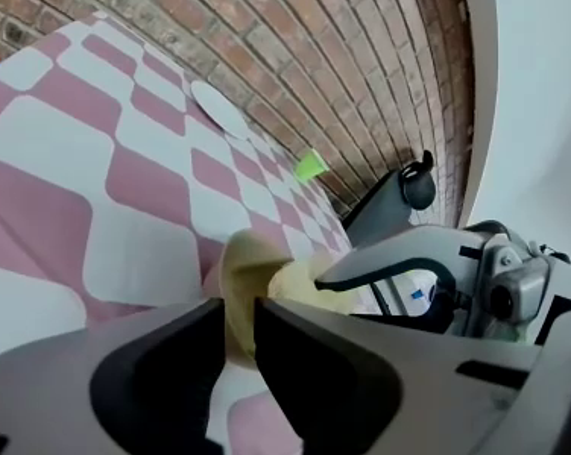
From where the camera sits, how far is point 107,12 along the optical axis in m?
0.24

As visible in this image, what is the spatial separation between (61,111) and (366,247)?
27.5 centimetres

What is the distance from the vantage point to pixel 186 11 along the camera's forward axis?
0.984 ft

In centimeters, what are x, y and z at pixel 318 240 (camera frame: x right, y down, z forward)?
(7.1, 2.9, 51.0)

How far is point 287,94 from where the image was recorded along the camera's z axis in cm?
54.5

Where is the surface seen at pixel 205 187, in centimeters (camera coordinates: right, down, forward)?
(-9.5, -4.7, 26.2)

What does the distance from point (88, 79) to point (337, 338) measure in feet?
1.03

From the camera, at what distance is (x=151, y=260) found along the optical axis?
0.16 meters

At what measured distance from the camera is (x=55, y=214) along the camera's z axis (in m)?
0.10

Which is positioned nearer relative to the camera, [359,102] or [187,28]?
[187,28]

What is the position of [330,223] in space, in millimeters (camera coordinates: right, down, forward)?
(132, -10, 685)

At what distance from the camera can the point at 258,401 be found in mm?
176

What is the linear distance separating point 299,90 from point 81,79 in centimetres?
51.4

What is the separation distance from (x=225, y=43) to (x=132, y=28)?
0.649 feet

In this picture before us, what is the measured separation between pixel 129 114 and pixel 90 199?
0.13 m

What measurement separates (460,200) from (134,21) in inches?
92.44

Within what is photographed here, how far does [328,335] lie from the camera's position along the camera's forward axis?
0.07 meters

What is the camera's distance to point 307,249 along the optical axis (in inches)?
16.88

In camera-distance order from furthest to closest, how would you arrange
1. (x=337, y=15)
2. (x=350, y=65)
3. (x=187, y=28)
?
(x=350, y=65), (x=337, y=15), (x=187, y=28)

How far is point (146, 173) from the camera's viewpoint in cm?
19.0

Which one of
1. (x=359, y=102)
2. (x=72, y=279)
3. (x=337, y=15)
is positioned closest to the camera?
(x=72, y=279)

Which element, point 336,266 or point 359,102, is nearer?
point 336,266

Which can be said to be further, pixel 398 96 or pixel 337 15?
pixel 398 96
